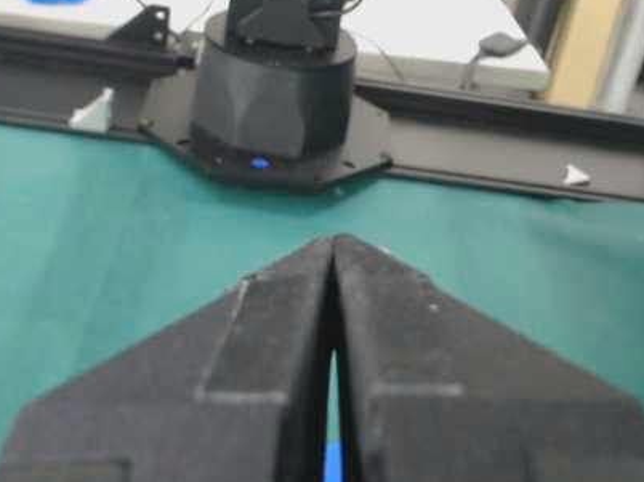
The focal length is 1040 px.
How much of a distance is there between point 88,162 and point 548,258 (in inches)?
13.19

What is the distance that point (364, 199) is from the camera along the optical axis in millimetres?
761

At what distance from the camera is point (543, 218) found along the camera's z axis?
0.775 meters

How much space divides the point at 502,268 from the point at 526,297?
34 mm

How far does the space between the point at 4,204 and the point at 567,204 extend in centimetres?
41.5

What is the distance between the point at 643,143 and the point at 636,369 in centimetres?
35.4

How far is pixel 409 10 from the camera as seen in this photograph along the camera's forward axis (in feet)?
4.125

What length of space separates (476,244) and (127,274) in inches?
9.63

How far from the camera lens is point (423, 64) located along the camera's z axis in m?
1.123

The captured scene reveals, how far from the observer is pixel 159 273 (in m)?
0.639

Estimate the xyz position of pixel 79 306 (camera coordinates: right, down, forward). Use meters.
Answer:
(-0.139, 0.038, 0.600)

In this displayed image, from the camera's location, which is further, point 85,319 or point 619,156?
point 619,156

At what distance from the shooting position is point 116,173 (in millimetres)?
745

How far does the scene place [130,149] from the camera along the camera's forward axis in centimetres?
78.0

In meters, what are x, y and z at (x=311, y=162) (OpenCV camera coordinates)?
(-0.008, -0.058, 0.764)

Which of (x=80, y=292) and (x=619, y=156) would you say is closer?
(x=80, y=292)

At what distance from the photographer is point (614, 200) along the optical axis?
80.7cm

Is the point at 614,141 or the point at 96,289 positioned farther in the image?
the point at 614,141

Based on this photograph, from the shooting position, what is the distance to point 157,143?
30.72 inches

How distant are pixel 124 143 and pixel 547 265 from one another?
327mm

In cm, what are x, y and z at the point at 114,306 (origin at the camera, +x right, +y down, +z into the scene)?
(-12.0, 3.8, 60.4)
